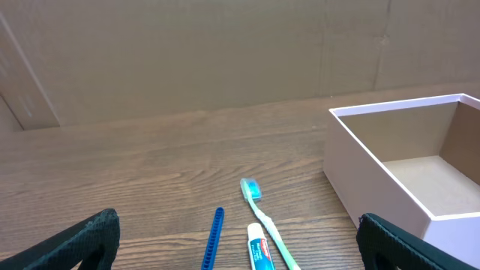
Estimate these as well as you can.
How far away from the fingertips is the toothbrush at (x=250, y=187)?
That's about 24.3 cm.
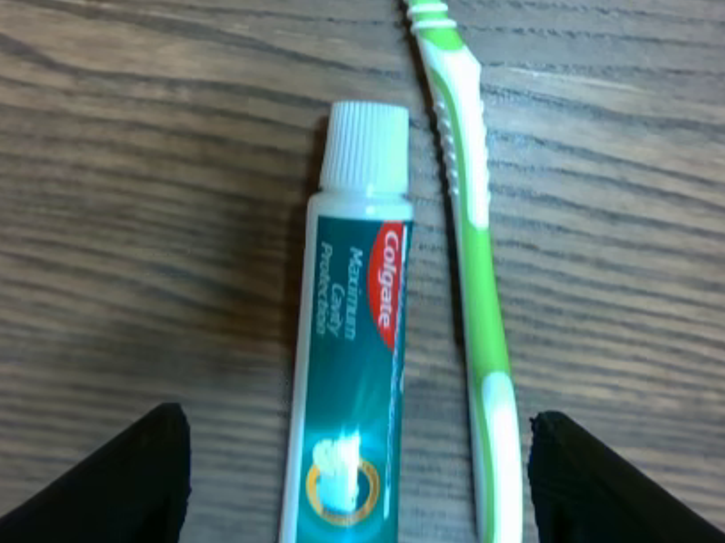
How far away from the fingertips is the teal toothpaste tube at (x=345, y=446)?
That's about 1.9 cm.
